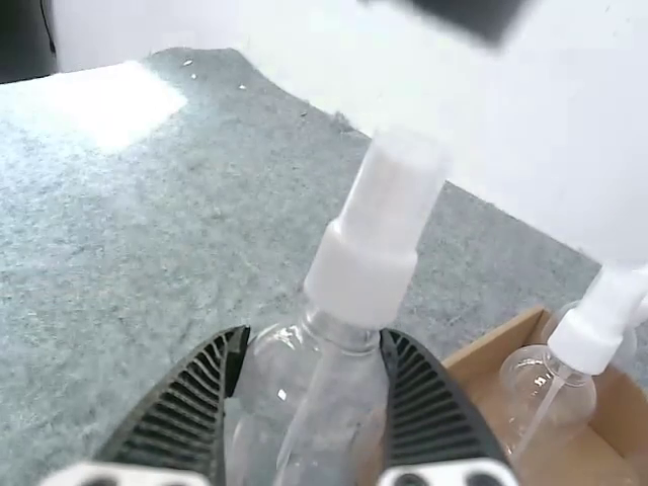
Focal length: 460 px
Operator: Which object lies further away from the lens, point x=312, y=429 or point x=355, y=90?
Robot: Point x=355, y=90
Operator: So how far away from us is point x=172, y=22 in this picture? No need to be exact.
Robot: 0.69 metres
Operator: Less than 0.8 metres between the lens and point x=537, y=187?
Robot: Yes
